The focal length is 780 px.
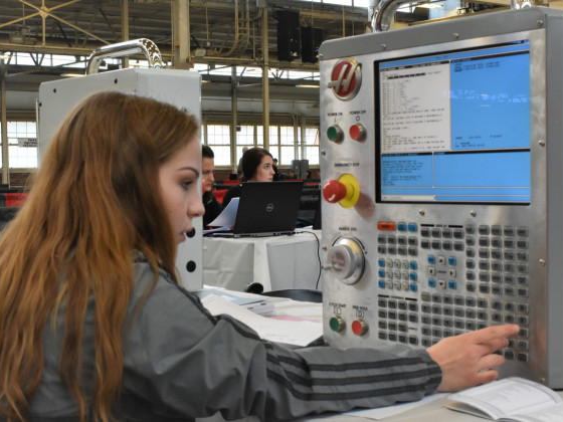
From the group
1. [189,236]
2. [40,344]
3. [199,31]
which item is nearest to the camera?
[40,344]

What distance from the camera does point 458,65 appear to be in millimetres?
1149

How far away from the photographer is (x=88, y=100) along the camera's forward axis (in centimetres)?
99

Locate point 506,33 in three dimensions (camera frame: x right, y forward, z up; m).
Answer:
(0.31, 1.08, 0.24)

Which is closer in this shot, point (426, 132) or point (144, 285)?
point (144, 285)

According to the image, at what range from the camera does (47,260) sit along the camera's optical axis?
89 centimetres

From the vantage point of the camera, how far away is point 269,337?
1.42 metres

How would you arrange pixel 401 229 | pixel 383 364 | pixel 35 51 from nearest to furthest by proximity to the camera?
pixel 383 364 → pixel 401 229 → pixel 35 51

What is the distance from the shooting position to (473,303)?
1.12 meters

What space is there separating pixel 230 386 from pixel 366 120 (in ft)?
1.79

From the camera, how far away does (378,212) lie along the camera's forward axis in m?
1.25

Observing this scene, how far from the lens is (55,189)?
95cm

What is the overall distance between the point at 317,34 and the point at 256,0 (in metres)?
1.60

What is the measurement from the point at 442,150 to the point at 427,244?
5.7 inches

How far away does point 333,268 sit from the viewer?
1.31 metres

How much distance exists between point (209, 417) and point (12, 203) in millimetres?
6934

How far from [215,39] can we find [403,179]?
14.5 metres

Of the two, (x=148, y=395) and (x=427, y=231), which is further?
(x=427, y=231)

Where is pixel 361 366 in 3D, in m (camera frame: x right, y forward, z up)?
(0.10, 1.02, -0.20)

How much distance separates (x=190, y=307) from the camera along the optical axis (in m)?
0.89

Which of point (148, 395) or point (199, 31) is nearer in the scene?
point (148, 395)

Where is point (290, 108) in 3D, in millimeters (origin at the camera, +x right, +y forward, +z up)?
(213, 19558, 2578)

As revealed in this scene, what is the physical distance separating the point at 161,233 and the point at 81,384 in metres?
0.21
